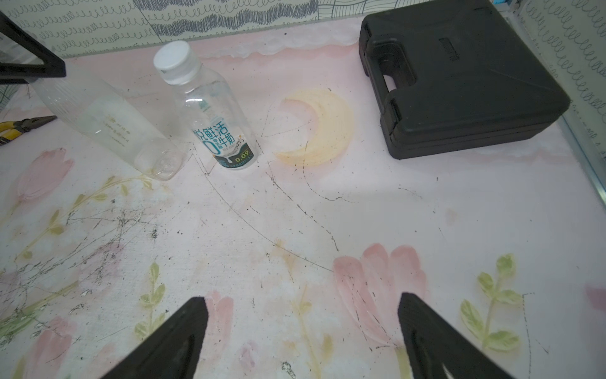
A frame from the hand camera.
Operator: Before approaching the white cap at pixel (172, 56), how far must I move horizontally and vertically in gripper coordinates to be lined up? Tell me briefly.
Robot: Go 12.7 cm left and 10.0 cm up.
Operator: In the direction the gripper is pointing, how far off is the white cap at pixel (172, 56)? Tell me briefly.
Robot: Approximately 17.4 cm.
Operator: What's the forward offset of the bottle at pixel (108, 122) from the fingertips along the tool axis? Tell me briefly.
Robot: 19.4 cm along the approach axis.
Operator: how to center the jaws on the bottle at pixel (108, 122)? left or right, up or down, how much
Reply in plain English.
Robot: 23.2 cm left and 3.7 cm up to line up with the bottle at pixel (108, 122).
